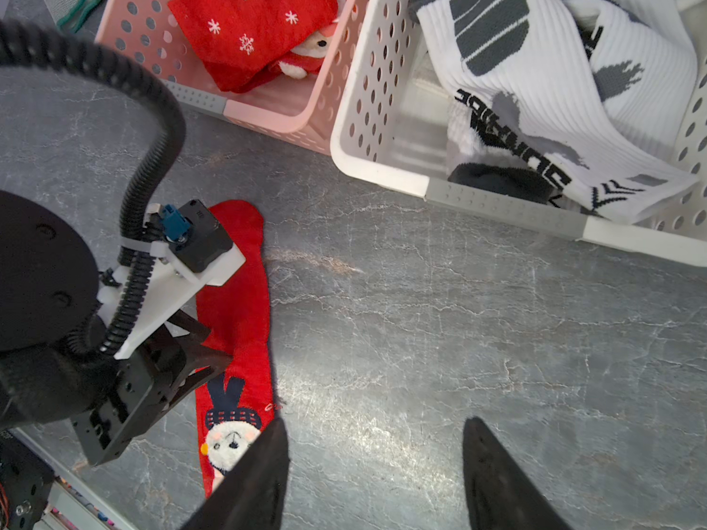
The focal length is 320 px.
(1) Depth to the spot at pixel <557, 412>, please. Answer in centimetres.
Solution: 22.0
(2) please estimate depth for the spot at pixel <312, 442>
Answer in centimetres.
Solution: 27.7
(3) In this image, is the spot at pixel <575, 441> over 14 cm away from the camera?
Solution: Yes
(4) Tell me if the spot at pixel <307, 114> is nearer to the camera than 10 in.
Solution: Yes
